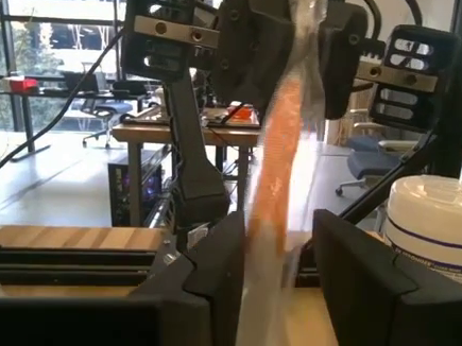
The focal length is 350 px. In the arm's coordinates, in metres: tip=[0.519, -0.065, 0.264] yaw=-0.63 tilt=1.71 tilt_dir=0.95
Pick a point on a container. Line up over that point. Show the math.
Container: at (450, 219)
Spot straight below the gripper: (282, 219)
Offset right in the picture: about 0.164 m
Offset up in the picture: about 0.172 m
Picture right, in the arm's axes = (cos(yaw), sin(yaw)) = (cos(-0.63), sin(-0.63)) = (0.808, -0.589)
Picture up, in the arm's axes = (-sin(yaw), cos(yaw)) = (0.589, 0.808)
Move = offset right * picture right + offset up * picture up = 0.164 * (0.808, -0.589) + 0.172 * (0.589, 0.808) = (0.234, 0.042) m
New position = tip + move = (0.519, -0.065) + (0.234, 0.042) = (0.753, -0.023) m
Length of the move = sqrt(0.234^2 + 0.042^2) = 0.238 m
Lined up to begin with (within 0.02 m)? 0.238 >= 0.02, so no
